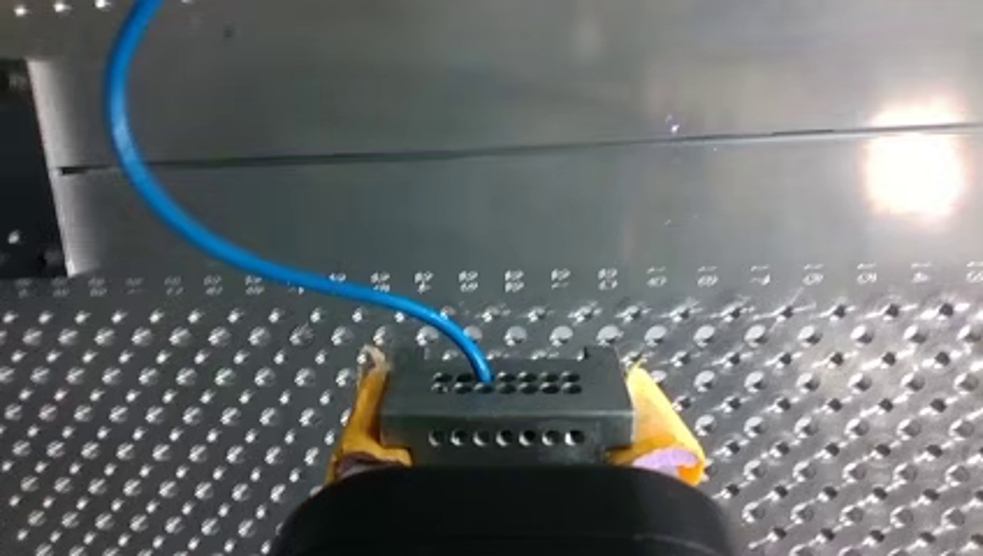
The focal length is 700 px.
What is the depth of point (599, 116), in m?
0.278
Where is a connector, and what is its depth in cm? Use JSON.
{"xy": [506, 401], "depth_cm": 11.8}
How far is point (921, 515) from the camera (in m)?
0.294
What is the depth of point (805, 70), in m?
0.262
